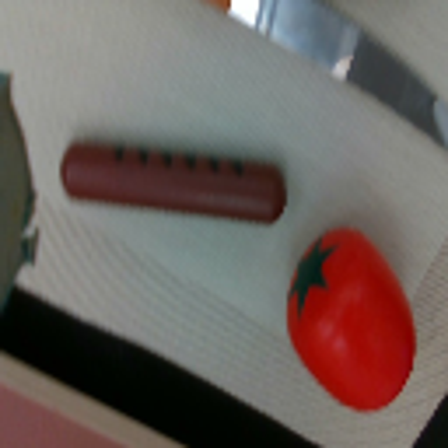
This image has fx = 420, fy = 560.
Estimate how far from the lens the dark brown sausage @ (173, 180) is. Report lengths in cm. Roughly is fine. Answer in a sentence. The distance between the lens and the dark brown sausage @ (173, 180) is 19 cm.
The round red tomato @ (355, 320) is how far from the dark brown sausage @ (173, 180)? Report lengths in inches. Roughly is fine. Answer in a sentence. The dark brown sausage @ (173, 180) and the round red tomato @ (355, 320) are 4 in apart.
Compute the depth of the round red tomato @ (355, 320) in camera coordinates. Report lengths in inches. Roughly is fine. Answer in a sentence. The distance from the camera to the round red tomato @ (355, 320) is 7 in.
